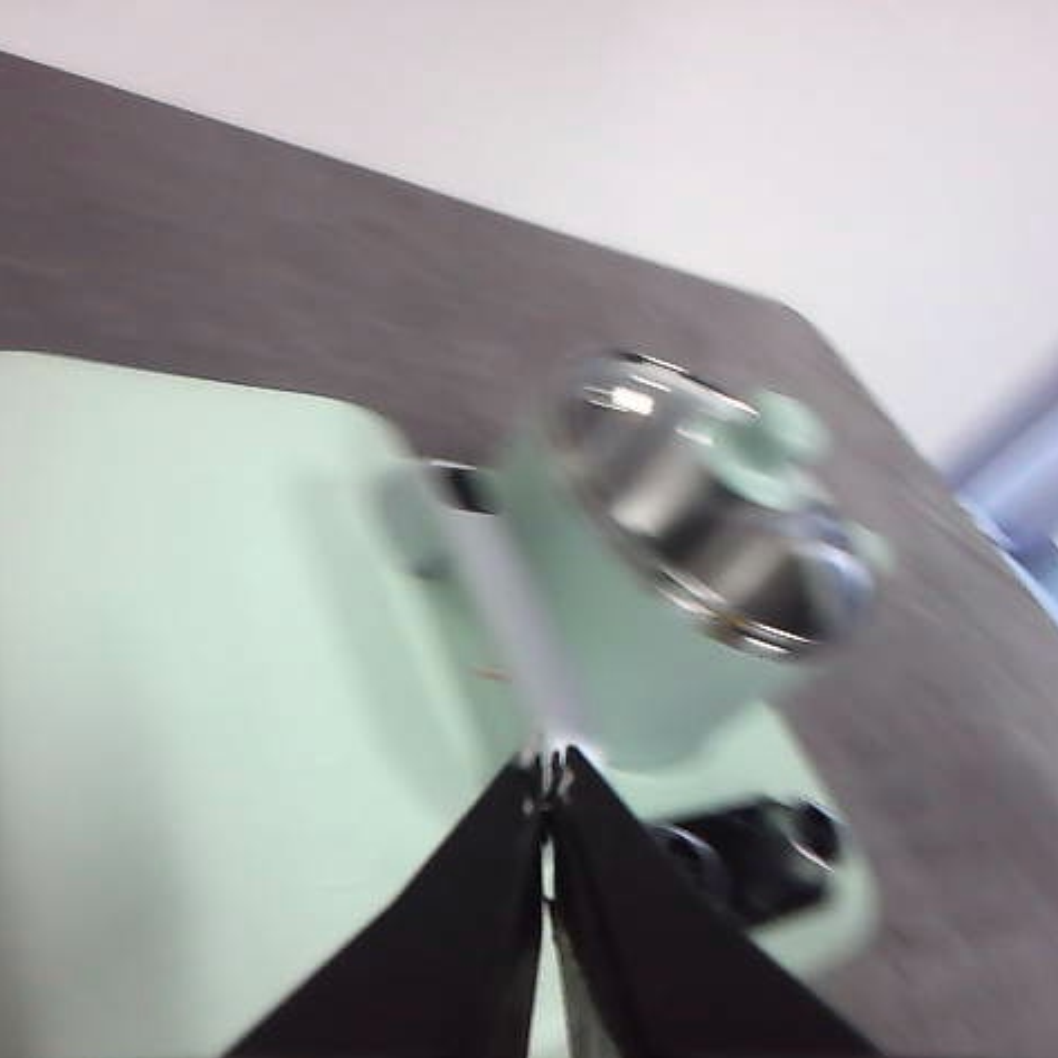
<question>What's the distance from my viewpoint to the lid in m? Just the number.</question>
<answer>0.375</answer>
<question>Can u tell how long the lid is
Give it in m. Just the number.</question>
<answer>0.148</answer>
